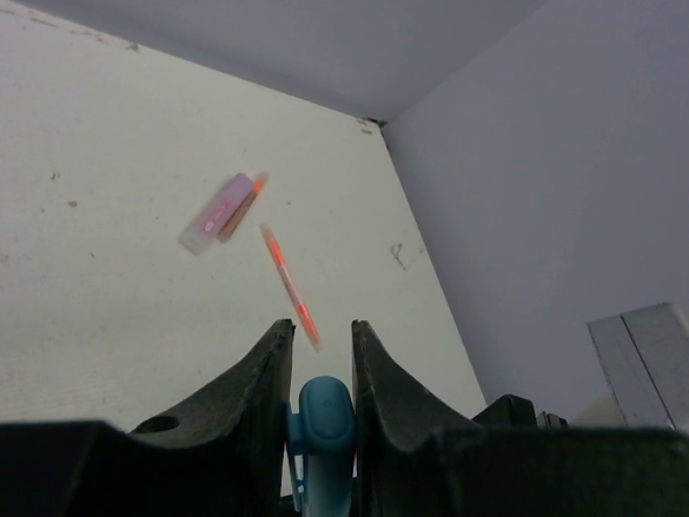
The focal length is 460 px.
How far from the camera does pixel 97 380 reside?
337 millimetres

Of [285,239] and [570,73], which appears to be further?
[570,73]

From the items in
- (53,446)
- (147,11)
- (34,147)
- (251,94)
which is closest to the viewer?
(53,446)

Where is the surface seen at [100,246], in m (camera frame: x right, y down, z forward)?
(-0.201, -0.010, 0.381)

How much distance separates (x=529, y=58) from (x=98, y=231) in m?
0.664

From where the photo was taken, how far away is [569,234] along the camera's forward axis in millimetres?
676

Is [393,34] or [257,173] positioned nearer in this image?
[257,173]

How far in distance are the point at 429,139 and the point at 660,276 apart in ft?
1.398

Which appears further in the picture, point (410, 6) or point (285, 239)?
point (410, 6)

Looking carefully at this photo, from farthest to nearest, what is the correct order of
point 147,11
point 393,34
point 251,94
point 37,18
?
point 393,34
point 251,94
point 147,11
point 37,18

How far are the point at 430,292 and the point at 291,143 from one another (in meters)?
0.310

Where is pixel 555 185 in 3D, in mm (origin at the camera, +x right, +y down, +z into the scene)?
(321, -111, 688)

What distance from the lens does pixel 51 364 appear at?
32.1 cm

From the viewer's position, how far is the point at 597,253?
0.651 metres

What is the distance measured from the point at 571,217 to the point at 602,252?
0.067 m

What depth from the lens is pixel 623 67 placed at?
62.9 cm

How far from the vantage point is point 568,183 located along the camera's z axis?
677mm

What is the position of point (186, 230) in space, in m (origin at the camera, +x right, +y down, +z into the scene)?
(-0.152, -0.027, 0.444)

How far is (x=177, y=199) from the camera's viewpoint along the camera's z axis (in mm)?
454

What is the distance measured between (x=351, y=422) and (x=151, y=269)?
13.18 inches

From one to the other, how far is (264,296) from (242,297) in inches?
1.08

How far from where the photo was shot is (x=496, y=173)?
2.450ft

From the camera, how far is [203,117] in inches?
20.73
